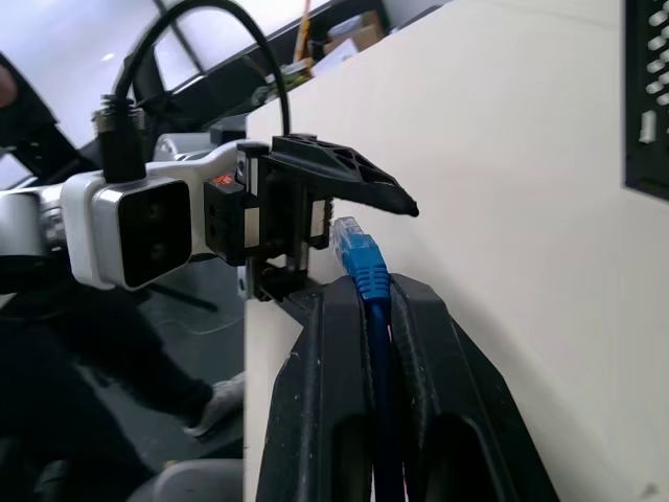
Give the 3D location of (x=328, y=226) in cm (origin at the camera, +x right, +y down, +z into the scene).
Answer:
(0.0, -1.2, 20.5)

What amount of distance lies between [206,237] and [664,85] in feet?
0.71

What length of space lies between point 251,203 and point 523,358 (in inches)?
5.81

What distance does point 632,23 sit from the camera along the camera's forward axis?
17.3 centimetres

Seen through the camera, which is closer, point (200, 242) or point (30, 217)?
point (200, 242)

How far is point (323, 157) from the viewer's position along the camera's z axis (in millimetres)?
159

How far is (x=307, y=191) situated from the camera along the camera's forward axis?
0.19 m

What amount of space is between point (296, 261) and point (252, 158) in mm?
56

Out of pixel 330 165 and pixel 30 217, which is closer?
pixel 330 165

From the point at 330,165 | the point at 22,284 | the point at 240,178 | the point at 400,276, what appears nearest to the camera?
the point at 400,276

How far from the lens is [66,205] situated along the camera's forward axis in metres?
0.16

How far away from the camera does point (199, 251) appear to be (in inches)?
7.90

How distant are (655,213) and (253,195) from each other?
0.21 metres

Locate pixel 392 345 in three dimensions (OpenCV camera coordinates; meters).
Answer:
(0.012, 0.018, 0.079)

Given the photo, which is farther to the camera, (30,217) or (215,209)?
(30,217)

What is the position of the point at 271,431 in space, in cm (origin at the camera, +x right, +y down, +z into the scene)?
(-0.9, 2.7, 6.1)

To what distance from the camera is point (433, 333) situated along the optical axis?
0.227 ft

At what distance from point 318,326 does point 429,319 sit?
1.9cm

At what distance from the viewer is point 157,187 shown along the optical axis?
169 millimetres

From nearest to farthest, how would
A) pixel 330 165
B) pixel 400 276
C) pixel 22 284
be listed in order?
pixel 400 276
pixel 330 165
pixel 22 284

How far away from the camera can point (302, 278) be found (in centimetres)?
21.0

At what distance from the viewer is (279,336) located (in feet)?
0.93
